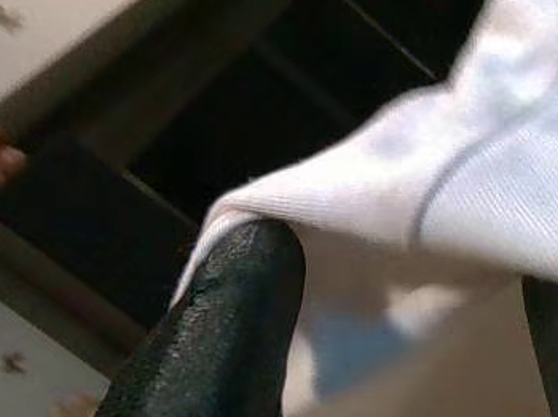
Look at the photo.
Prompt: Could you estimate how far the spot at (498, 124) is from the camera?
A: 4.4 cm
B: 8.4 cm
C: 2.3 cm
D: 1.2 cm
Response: B

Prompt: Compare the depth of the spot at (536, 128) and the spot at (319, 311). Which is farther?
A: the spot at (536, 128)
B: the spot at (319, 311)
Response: B

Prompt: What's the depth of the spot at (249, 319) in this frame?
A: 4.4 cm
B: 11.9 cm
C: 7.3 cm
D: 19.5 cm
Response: C

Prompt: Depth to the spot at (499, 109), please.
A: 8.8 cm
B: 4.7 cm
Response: A

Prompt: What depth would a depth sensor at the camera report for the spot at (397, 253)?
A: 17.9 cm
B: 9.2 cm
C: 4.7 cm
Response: B

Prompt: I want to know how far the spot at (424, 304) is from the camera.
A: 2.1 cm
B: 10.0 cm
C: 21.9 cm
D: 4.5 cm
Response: B

